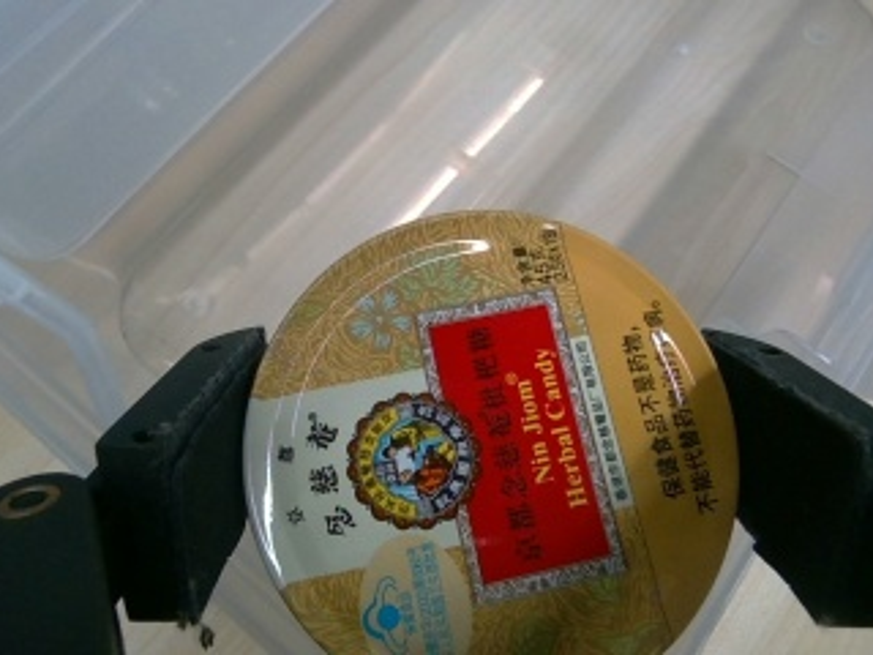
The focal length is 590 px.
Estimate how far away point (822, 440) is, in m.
0.071
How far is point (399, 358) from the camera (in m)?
0.080
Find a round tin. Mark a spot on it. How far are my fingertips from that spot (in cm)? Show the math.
Where the fingertips would meet: pixel (479, 367), depth ≈ 11.4 cm
Round tin: pixel (495, 448), depth ≈ 7.8 cm
Forward = object depth - fingertip depth = 7.8 - 11.4 = -3.6 cm
Right of the fingertips ≈ -0.1 cm
Down from the fingertips ≈ 0.8 cm
Total distance = √(forward² + right² + down²) = √((-3.6)² + (-0.1)² + 0.8²) = 3.7 cm
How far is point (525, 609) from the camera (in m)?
0.075
